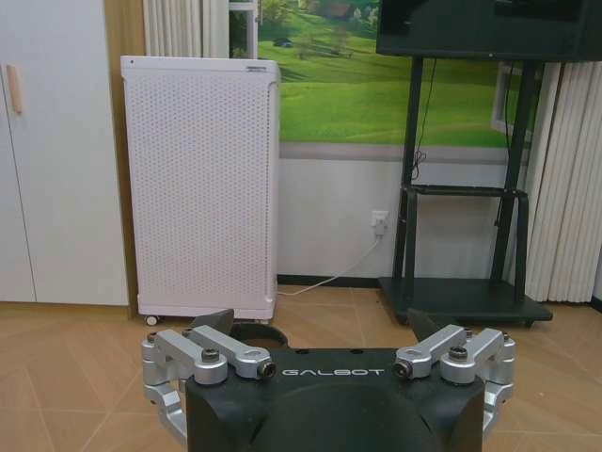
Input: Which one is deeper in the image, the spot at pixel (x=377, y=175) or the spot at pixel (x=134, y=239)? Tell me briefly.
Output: The spot at pixel (x=377, y=175) is further.
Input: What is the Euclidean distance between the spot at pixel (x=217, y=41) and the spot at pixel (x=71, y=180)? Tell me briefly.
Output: Straight line: 2.8 ft.
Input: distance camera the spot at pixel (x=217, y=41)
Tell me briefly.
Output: Estimated at 5.4 ft.
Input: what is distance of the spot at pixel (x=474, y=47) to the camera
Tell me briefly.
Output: Maybe 5.0 ft.
